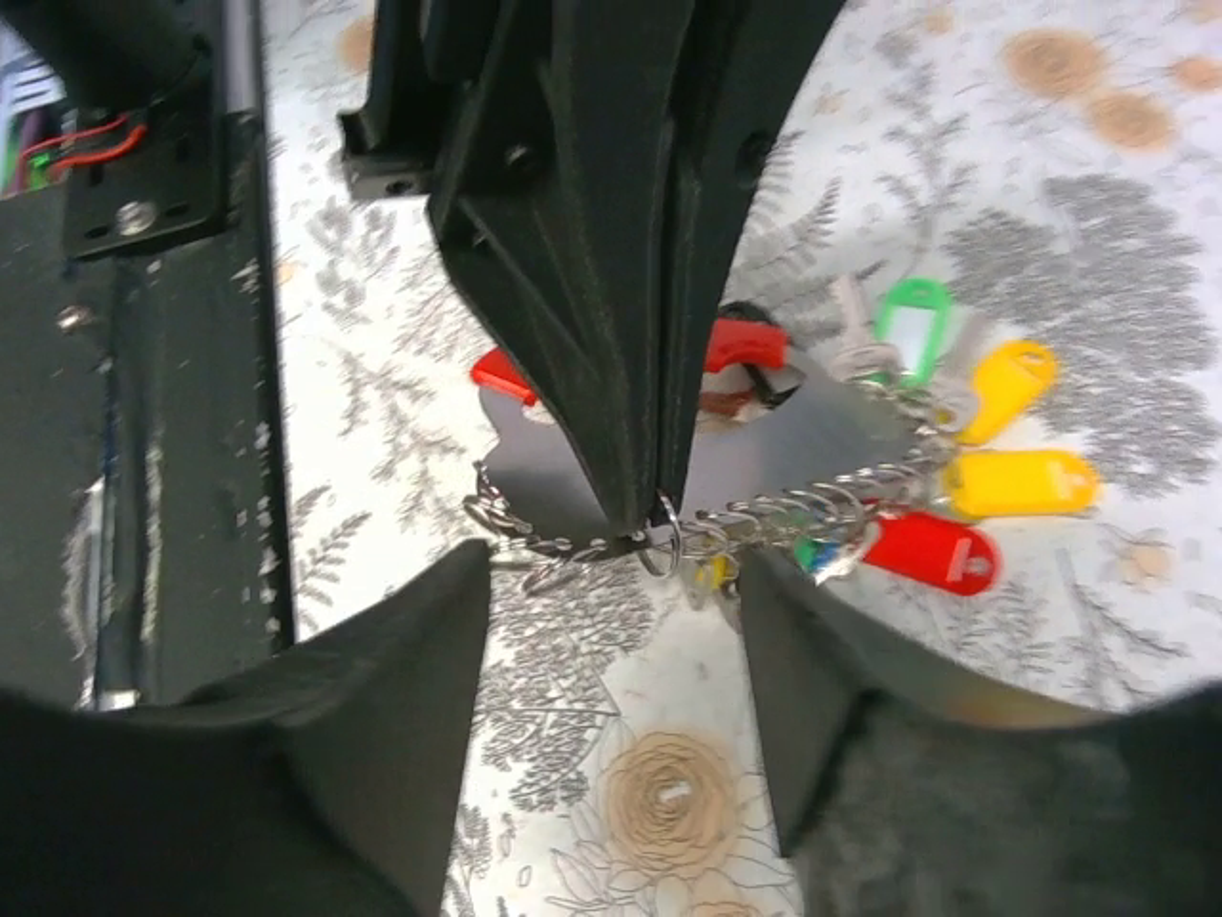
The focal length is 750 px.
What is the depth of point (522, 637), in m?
0.238
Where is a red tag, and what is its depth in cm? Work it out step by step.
Pixel: (948, 554)
Edge pixels: (880, 533), (1000, 573)
Span in pixels = √((1000 - 880)² + (573 - 533)²) = 126 px
Real span ≈ 3.9 cm
Distance = focal length · real span / span in pixels = 750 · 3.9 / 126 = 23.2 cm
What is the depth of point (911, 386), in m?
0.235
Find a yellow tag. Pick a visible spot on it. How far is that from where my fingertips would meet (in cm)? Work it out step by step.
Where the fingertips would meet: at (614, 560), depth ≈ 14.9 cm
Yellow tag: at (1016, 373), depth ≈ 23.3 cm
Forward = object depth - fingertip depth = 23.3 - 14.9 = 8.4 cm
Right of the fingertips ≈ 12.6 cm
Down from the fingertips ≈ -4.8 cm
Total distance = √(forward² + right² + down²) = √(8.4² + 12.6² + (-4.8)²) = 15.9 cm
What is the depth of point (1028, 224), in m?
0.277
